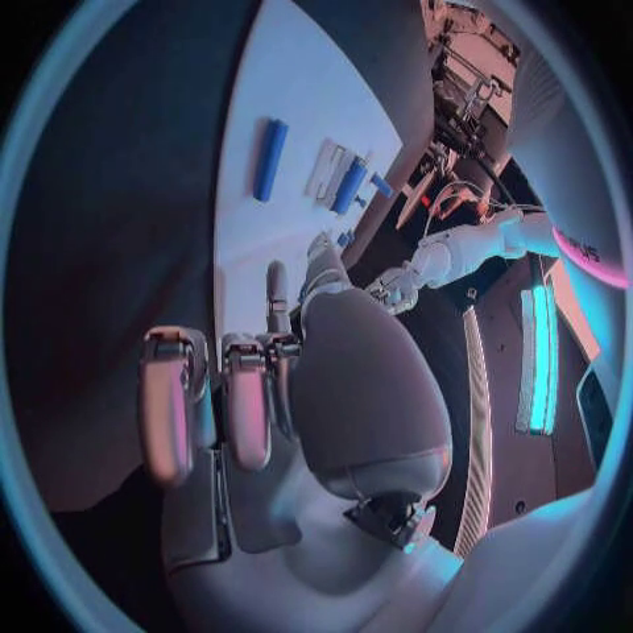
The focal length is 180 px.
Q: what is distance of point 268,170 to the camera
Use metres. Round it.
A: 0.11 m.
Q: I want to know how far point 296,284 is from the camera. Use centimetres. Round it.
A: 34 cm.
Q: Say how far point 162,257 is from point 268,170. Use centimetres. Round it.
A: 9 cm.
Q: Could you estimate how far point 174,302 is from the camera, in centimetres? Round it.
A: 13 cm.
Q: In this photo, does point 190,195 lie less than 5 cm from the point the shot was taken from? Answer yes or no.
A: No.
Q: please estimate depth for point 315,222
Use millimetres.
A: 242 mm.
